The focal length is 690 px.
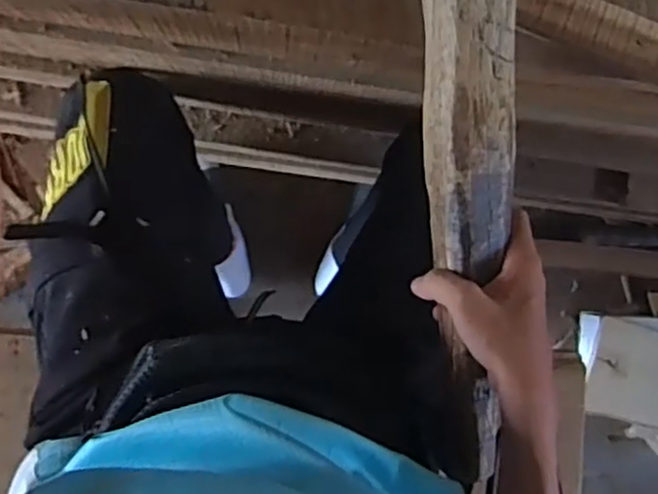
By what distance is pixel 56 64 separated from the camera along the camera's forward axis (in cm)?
68.6

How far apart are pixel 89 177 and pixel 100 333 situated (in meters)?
0.129

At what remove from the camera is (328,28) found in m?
0.448

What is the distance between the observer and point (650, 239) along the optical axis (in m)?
0.984

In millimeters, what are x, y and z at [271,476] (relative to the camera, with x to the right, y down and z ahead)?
(-25, 110, 344)

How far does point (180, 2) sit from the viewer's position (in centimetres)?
44.4

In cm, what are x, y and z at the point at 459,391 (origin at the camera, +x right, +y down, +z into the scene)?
(8.8, 9.4, 45.1)

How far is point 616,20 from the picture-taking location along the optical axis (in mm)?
436

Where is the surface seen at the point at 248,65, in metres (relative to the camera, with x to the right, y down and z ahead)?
(-0.064, -0.151, 0.575)

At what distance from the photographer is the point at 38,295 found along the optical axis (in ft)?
1.829

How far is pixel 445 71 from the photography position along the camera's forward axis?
1.326ft

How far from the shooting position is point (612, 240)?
97.9 cm

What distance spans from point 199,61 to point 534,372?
0.365 metres

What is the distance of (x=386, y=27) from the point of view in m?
0.450

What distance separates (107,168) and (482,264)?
32.0 centimetres
